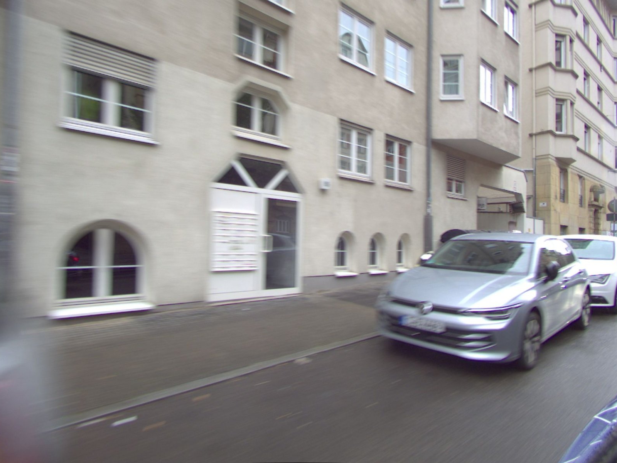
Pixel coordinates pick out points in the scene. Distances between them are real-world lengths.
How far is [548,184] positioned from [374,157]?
1332 centimetres

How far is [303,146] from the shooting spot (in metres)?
8.15

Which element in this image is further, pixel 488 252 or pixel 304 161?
pixel 304 161

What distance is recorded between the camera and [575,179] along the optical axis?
21.0m

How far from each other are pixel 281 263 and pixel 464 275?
5.19m

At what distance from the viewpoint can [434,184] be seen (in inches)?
457

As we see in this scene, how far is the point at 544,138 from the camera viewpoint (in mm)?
18896

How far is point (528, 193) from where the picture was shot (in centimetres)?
1659

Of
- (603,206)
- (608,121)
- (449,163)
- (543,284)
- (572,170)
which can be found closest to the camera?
(543,284)

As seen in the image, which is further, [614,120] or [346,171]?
[614,120]

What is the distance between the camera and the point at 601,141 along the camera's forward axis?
84.9ft

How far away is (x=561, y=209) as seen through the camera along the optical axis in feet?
63.1

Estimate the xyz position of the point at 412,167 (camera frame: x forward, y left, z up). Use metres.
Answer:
(10.89, -2.93, 1.74)

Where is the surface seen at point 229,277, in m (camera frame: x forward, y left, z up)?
(7.05, 1.46, -0.81)

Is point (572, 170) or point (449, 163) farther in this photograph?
point (572, 170)

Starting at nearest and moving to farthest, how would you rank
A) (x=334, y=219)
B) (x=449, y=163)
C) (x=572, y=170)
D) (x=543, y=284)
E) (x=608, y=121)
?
(x=543, y=284) → (x=334, y=219) → (x=449, y=163) → (x=572, y=170) → (x=608, y=121)

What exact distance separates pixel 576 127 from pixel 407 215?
1534cm

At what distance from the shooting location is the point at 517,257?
264 inches

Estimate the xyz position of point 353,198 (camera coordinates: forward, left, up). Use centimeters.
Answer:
(920, -107, 76)

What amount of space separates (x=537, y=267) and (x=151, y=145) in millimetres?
5696

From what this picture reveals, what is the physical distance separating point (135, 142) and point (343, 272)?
5270mm

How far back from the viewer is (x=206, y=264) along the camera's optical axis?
263 inches

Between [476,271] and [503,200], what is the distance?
47.7 ft
